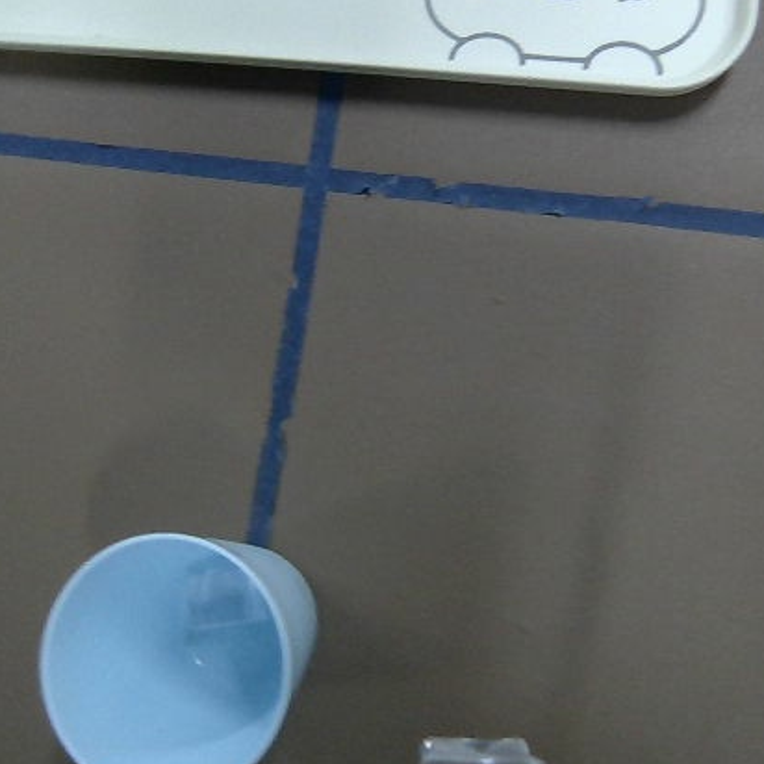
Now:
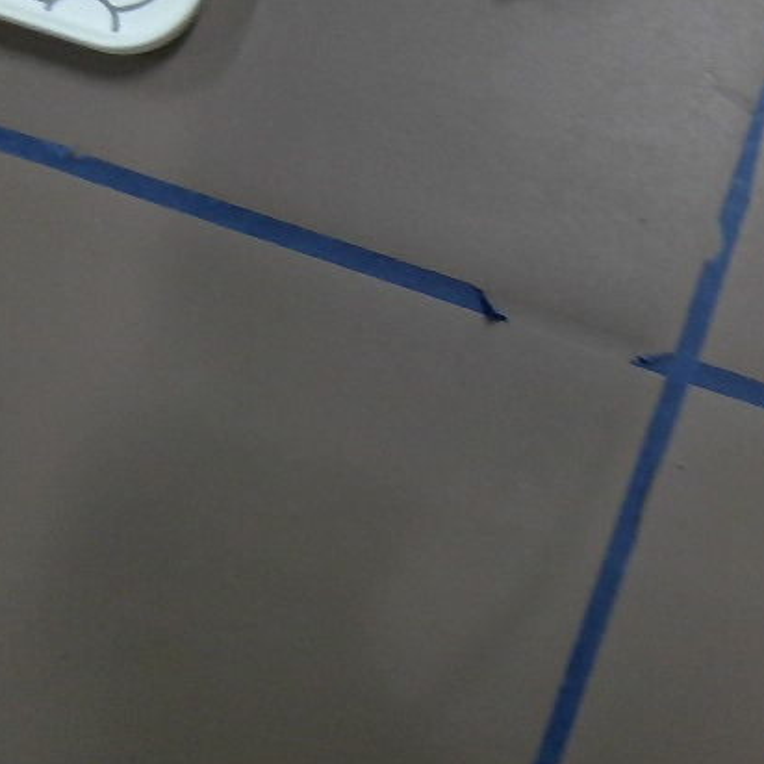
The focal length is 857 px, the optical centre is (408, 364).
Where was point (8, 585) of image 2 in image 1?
[697, 665]
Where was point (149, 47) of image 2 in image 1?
[708, 80]
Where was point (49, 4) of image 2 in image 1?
[585, 63]
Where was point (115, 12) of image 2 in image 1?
[655, 55]
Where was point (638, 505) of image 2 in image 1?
out of view
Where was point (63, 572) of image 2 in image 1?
[754, 641]
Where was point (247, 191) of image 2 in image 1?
out of view
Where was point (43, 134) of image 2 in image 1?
[612, 191]
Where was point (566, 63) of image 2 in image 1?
out of view
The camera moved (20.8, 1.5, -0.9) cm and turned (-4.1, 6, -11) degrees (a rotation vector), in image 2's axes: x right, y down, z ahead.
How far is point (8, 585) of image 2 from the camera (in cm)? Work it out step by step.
Same point in image 1: (697, 665)
Lens distortion: small
Without the rotation = (697, 665) rotated by (4.1, -6, 11) degrees = (542, 630)
Parallax in x = 542 - 8 = 534 px
Pixels from centre = 542 - 408 = 134 px
Depth = (focal length * move right - pixels from centre * move ahead) / parallax = (857 * 20.8 - 134 * (-0.9)) / 534 = (17825.6 - (-120.6)) / 534 = 17946.2 / 534 = 33.6 cm
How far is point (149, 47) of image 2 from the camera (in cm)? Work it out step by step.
Same point in image 1: (708, 80)
Lens distortion: small
Without the rotation = (708, 80) rotated by (4.1, -6, 11) degrees = (670, 76)
Parallax in x = 670 - 149 = 521 px
Pixels from centre = 670 - 408 = 262 px
Depth = (focal length * move right - pixels from centre * move ahead) / parallax = (857 * 20.8 - 262 * (-0.9)) / 521 = (17825.6 - (-235.8)) / 521 = 18061.4 / 521 = 34.7 cm
